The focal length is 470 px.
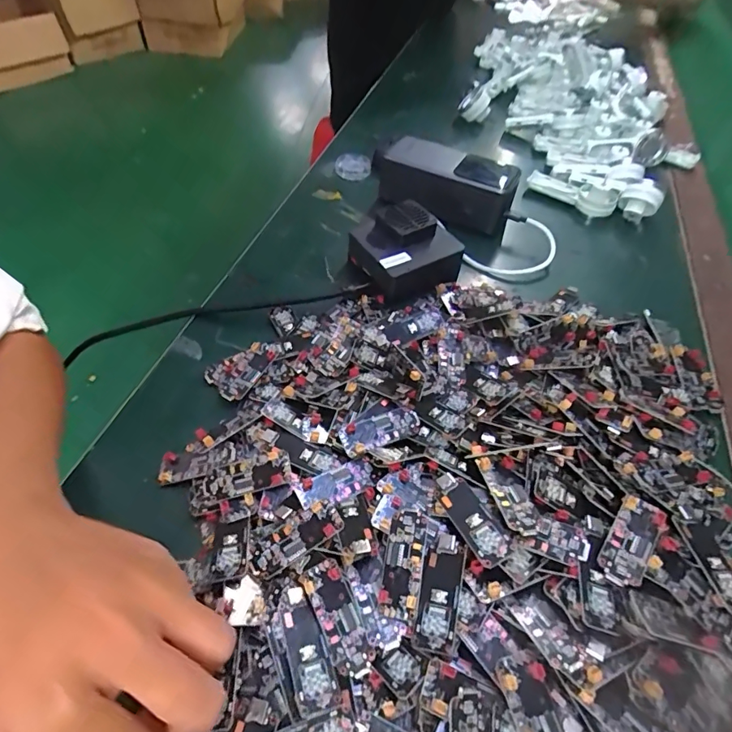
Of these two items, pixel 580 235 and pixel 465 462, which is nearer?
pixel 465 462

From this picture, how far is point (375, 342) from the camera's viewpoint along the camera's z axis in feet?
1.12

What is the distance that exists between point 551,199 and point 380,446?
38.2 cm

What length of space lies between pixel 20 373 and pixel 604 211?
53.8 cm

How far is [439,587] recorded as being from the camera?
22.5 cm

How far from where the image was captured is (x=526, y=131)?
0.60 m

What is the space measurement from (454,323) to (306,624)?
0.23 metres

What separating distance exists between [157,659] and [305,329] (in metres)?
0.23

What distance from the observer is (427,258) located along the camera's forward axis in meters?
0.39

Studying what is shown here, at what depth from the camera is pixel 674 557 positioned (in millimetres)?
228

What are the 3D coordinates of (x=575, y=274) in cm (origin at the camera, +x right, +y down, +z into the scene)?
(19.4, -8.4, 43.4)

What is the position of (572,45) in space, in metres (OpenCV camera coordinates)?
(0.278, -0.433, 0.633)

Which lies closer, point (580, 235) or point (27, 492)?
point (27, 492)

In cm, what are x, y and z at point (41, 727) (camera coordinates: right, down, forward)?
(-10.7, 11.9, 15.4)

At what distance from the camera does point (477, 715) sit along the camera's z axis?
0.636 ft

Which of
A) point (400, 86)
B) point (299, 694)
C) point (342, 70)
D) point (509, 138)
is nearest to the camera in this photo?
point (299, 694)

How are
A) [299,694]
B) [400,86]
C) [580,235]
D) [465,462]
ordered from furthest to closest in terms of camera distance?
[400,86] > [580,235] > [465,462] > [299,694]

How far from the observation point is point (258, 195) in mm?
1890

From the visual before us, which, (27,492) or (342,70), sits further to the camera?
(342,70)

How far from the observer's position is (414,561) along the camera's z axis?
0.23 meters

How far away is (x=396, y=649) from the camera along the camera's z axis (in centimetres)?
21.7

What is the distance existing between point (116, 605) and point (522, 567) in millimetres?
176

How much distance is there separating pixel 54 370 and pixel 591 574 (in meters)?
0.36
